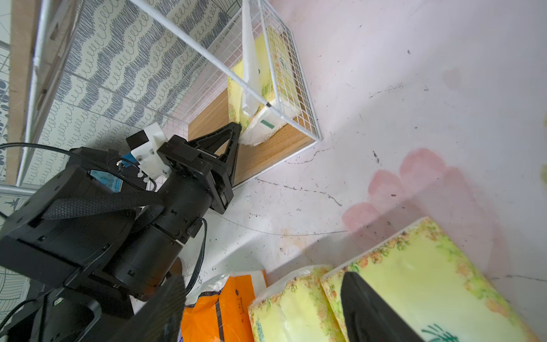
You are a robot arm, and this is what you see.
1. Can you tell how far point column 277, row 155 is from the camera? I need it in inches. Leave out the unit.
11
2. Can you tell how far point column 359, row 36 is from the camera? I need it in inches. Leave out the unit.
10
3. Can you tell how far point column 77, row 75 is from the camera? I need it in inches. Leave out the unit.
19
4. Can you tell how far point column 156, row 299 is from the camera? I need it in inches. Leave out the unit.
3
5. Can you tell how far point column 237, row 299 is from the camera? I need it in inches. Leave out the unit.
9
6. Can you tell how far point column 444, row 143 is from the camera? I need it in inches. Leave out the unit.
7
